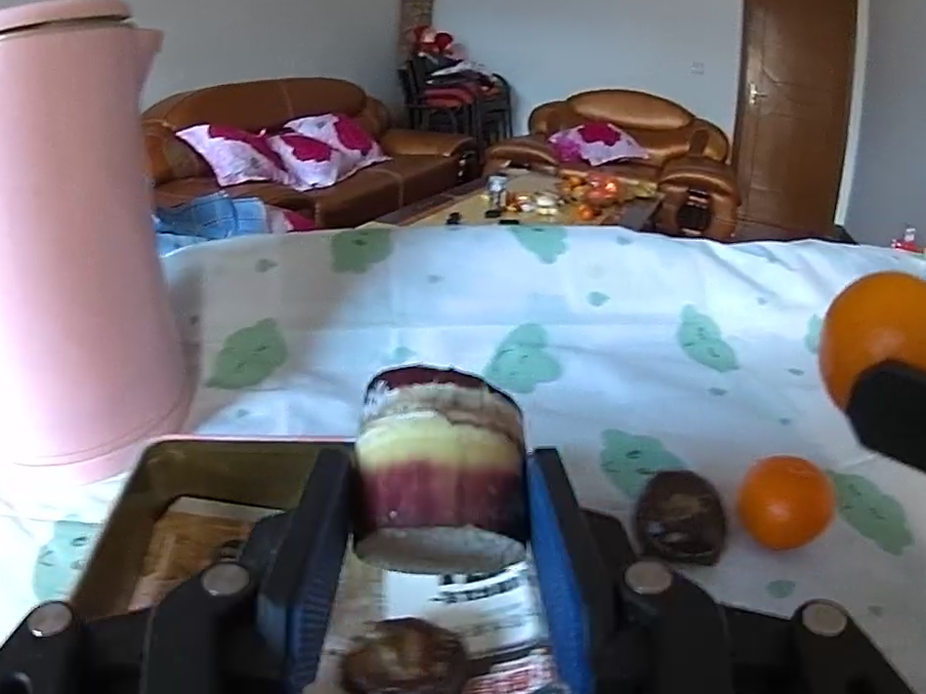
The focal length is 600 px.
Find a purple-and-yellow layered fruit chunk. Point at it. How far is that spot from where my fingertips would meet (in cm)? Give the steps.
Where the fingertips would meet: pixel (436, 470), depth ≈ 13.1 cm
Purple-and-yellow layered fruit chunk: pixel (438, 466), depth ≈ 10.6 cm
Forward = object depth - fingertip depth = 10.6 - 13.1 = -2.5 cm
Right of the fingertips ≈ 0.0 cm
Down from the fingertips ≈ -0.7 cm
Straight-line distance = √(forward² + right² + down²) = √((-2.5)² + 0.0² + (-0.7)²) = 2.6 cm
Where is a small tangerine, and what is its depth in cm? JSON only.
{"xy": [784, 500], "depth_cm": 21.8}
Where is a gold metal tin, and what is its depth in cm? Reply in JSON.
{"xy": [131, 508], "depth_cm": 19.6}
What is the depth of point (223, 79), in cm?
290.1
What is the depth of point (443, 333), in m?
0.395
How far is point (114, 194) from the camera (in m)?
0.247
